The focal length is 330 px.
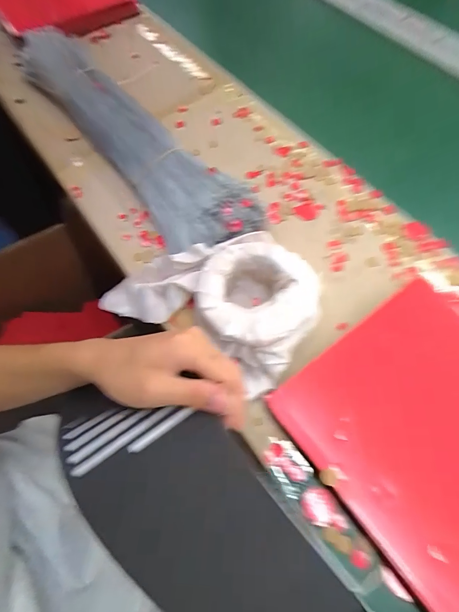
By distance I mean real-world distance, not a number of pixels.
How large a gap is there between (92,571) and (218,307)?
0.31m

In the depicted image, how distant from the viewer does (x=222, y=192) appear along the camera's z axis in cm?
40.6

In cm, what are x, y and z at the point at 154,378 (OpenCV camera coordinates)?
(-5.3, 5.1, 23.1)

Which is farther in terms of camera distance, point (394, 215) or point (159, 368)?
point (394, 215)

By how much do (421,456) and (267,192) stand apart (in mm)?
375

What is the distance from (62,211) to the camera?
838mm

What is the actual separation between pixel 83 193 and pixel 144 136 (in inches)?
4.77

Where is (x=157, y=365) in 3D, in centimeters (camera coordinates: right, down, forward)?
(-5.1, 4.2, 23.6)

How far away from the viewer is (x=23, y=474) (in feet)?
1.27

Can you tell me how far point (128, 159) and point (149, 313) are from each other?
0.795 feet

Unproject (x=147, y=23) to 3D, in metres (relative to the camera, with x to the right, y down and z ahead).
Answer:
(-0.170, -0.589, 0.688)

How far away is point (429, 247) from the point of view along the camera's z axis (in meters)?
0.41

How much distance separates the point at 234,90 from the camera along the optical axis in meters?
0.56

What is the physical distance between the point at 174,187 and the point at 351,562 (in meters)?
0.43

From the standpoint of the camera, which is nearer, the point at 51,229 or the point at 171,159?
the point at 171,159

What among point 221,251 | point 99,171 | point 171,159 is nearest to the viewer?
point 221,251

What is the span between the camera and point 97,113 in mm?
491

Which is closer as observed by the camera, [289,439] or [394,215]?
[289,439]

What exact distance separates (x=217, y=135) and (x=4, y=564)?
58.4cm

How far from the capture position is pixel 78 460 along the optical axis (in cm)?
24.9

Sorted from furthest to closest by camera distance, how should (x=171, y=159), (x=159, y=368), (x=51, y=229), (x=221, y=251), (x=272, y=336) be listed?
(x=51, y=229) > (x=171, y=159) > (x=221, y=251) > (x=272, y=336) > (x=159, y=368)

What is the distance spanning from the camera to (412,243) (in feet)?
1.38

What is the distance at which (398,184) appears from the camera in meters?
1.12
